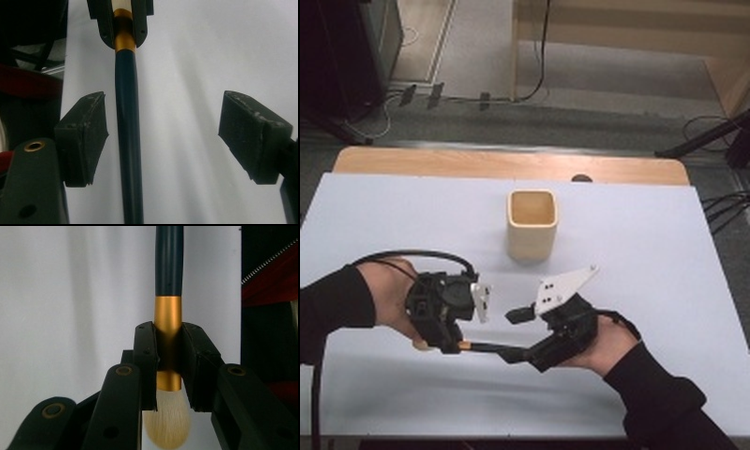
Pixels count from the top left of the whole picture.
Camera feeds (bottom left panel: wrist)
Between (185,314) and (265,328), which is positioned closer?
(185,314)

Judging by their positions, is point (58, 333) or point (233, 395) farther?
point (58, 333)

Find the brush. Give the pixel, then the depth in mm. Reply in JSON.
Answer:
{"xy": [168, 310], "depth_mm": 83}

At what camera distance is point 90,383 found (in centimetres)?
19.2

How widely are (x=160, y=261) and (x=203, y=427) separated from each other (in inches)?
7.77

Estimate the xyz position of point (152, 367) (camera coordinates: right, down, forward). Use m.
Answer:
(0.001, 0.010, 0.072)

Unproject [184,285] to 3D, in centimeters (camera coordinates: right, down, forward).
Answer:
(3.3, -4.8, 18.9)

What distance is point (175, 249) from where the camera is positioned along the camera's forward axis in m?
0.079

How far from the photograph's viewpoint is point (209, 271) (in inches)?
7.48

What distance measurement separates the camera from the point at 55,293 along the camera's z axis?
6.78 inches

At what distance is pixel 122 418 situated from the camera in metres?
0.052

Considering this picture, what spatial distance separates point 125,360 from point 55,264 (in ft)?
0.427

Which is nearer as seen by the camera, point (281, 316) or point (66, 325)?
point (66, 325)

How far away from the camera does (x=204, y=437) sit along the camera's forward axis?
0.732 feet

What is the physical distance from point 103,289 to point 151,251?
5.3cm

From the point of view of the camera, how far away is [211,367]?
2.87 inches

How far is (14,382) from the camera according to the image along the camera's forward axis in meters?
0.180

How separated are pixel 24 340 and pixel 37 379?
38 mm
